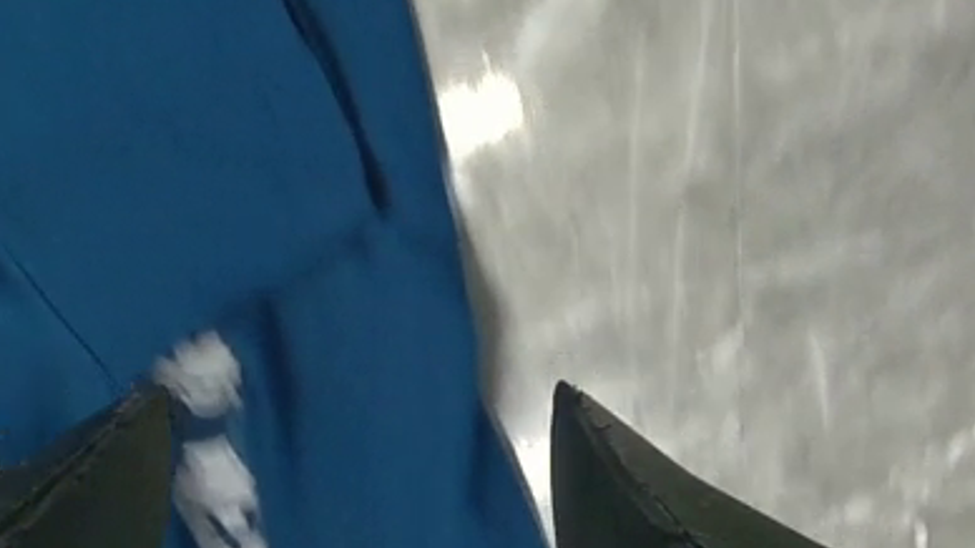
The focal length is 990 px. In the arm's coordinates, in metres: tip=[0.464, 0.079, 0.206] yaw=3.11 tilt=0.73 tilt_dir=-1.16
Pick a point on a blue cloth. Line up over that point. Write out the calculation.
Blue cloth: at (101, 36)
Spot straight below the gripper: (591, 222)
Error right in the image ≈ -0.178 m
Error up in the image ≈ 0.060 m
Image right, in the arm's axes = (cos(yaw), sin(yaw)) = (cos(3.11), sin(3.11)) = (-1.000, 0.032)
Image up, in the arm's axes = (-sin(yaw), cos(yaw)) = (-0.032, -1.000)
Move = error right × image right + error up × image up = -0.178 × (-1.000, 0.032) + 0.060 × (-0.032, -1.000) = (0.176, -0.066) m
Goal = tip + move = (0.464, 0.079) + (0.176, -0.066) = (0.640, 0.013) m
Length of the move = √(0.176² + (-0.066)²) = 0.188 m
Already lined up (within 0.02 m)? 0.188 ≥ 0.02, so no
